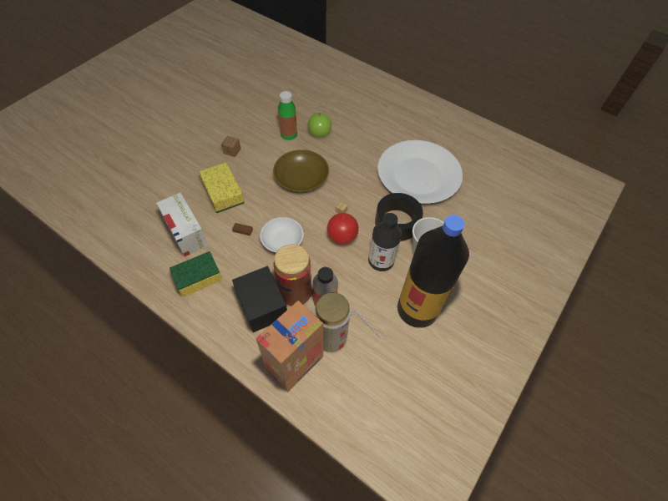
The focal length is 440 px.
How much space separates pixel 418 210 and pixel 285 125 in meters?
0.42

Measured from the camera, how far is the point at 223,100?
1283 millimetres

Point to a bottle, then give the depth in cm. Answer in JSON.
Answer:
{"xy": [287, 116], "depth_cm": 113.4}

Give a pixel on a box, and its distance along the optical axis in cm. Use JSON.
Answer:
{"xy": [291, 345], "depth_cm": 71.3}

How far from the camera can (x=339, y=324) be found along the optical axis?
2.540 feet

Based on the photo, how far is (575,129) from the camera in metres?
2.39

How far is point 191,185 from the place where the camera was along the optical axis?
3.638 feet

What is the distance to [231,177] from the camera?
1.07 metres

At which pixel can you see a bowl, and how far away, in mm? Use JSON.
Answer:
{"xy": [301, 170], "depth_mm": 1139}

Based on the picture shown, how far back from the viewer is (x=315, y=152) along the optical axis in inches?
44.98

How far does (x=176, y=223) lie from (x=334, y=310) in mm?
424

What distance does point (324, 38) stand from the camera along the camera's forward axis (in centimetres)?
212.2

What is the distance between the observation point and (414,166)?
115.6 centimetres

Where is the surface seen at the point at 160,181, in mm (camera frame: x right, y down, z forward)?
(-437, -174, 1114)

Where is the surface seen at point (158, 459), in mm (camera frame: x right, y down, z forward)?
(-588, 699, 1477)

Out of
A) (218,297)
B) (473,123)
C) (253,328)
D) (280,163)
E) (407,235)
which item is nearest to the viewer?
(253,328)

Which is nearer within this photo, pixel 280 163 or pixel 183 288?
pixel 183 288

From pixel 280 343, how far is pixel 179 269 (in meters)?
0.35

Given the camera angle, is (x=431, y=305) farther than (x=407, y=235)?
No

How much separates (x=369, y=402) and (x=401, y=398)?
61mm
